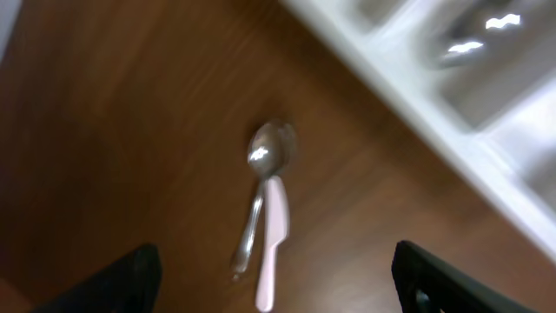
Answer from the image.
Exercise: find the lateral displacement from the fingertips to the metal handle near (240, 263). Reply in plain English. Answer: I need to move sideways to line up with the metal handle, and the move is 4.6 cm left.
Along the approach direction, how far must the gripper still advance to reach the metal handle? Reply in plain English. Answer: For the fingertips to be even with the metal handle, the arm must advance 17.9 cm.
Find how much the metal handle is above or below the end effector axis, per the wrist camera. Reply in plain English. Answer: Measured in the wrist cam image, the metal handle's vertical distance from the end effector's aim line is 19.4 cm down.
Relative to my fingertips, how far to the side is the metal spoon? Reply in plain English. Answer: The left/right gap between the gripper fingers and the metal spoon measures 0.7 cm left.
distance from fingertips to the pale pink plastic knife? Reply in plain English. Answer: The Euclidean distance from the gripper fingertips to the pale pink plastic knife is 21.4 cm.
